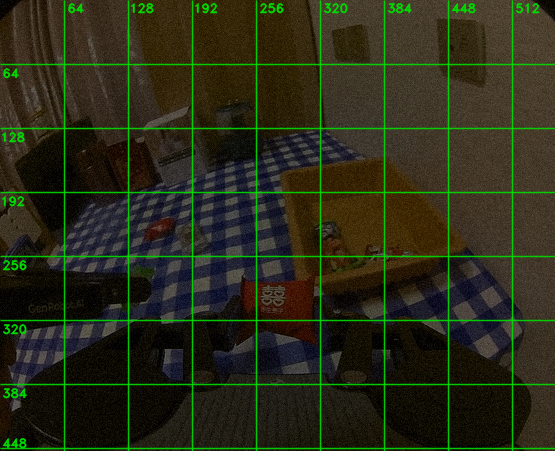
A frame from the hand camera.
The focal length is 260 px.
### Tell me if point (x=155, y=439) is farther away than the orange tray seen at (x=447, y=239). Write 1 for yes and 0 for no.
0

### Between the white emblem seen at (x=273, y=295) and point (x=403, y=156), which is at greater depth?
point (x=403, y=156)

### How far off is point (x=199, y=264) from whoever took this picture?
approximately 0.415 metres

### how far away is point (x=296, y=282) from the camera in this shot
approximately 0.137 metres

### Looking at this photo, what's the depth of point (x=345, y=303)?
approximately 0.309 metres

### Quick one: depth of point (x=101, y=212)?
approximately 0.651 metres

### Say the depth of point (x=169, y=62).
approximately 0.580 metres

